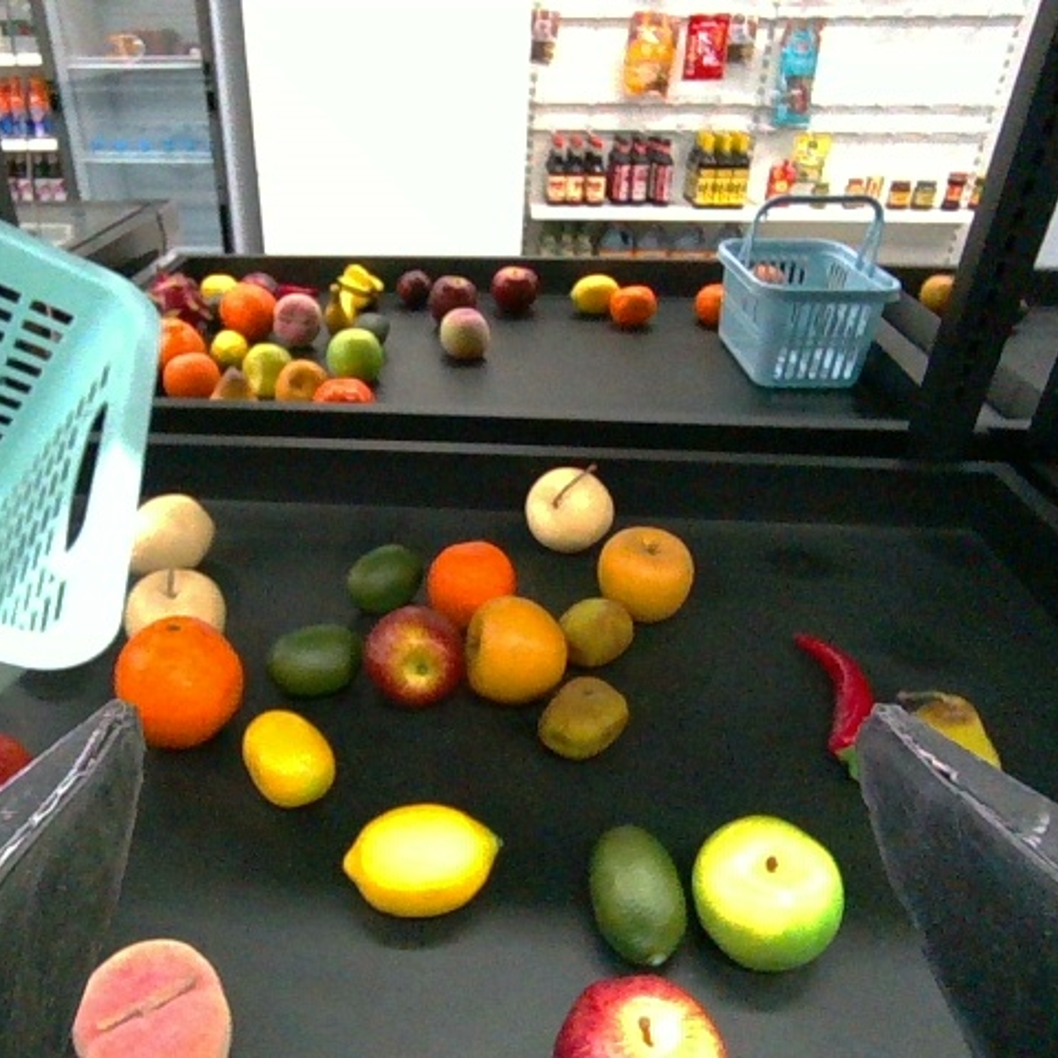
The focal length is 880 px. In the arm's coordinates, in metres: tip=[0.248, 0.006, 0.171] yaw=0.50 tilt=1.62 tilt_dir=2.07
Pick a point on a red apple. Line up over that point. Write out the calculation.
Red apple: pixel (640, 1021)
Where the gripper would land: below the picture
Gap right in the picture ≈ 0.088 m
Gap up in the picture ≈ 0.196 m
Picture right, in the arm's axes = (cos(yaw), sin(yaw)) = (cos(0.50), sin(0.50)) = (0.878, 0.479)
Picture up, in the arm's axes = (-sin(yaw), cos(yaw)) = (-0.479, 0.878)
Move = gap right * picture right + gap up * picture up = 0.088 * (0.878, 0.479) + 0.196 * (-0.479, 0.878) = (-0.017, 0.214) m
Target = tip + move = (0.248, 0.006) + (-0.017, 0.214) = (0.231, 0.220) m
Length of the move = sqrt((-0.017)^2 + 0.214^2) = 0.215 m
Already lined up (within 0.02 m)? 0.215 >= 0.02, so no
